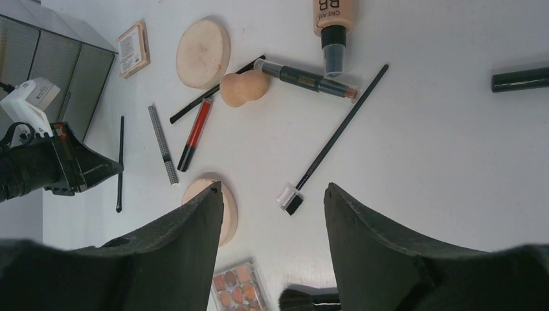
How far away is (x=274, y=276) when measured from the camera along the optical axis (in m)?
0.311

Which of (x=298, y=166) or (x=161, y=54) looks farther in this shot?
(x=161, y=54)

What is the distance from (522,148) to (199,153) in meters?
0.333

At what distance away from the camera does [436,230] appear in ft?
0.752

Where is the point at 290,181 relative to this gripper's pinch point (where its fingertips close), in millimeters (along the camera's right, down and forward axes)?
(16, 11, 153)

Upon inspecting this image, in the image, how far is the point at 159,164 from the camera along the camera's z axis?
0.420 meters

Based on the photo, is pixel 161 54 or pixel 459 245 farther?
pixel 161 54

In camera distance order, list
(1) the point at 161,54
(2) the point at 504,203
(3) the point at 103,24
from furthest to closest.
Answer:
1. (3) the point at 103,24
2. (1) the point at 161,54
3. (2) the point at 504,203

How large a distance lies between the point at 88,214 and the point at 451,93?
0.615m

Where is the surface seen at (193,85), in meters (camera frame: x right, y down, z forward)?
(-0.109, -0.093, 0.367)

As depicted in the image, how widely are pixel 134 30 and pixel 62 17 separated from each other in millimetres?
164

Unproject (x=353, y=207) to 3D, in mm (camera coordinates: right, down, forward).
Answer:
(29, 20, 106)

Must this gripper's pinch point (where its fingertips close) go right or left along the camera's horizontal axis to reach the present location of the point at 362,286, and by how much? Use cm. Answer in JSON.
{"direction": "right", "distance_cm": 2.8}

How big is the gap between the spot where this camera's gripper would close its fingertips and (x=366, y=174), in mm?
139

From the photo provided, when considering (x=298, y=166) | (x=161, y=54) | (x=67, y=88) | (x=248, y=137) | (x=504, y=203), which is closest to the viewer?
(x=504, y=203)

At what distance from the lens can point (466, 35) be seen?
0.723ft

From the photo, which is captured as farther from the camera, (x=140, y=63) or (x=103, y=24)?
(x=103, y=24)

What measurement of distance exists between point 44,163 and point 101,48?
0.710 ft

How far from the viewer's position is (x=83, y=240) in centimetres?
54.4

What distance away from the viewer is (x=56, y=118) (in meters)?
0.473

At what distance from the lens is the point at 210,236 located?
11.8 cm

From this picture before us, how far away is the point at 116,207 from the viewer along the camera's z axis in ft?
1.560

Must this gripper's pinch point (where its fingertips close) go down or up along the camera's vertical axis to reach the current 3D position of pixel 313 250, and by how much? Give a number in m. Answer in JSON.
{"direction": "down", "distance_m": 0.081}

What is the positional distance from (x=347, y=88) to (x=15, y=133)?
0.428m

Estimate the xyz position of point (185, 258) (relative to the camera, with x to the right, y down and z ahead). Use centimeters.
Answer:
(-2.8, 3.2, 8.5)

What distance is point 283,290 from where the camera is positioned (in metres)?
0.304

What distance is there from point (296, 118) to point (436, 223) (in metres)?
0.163
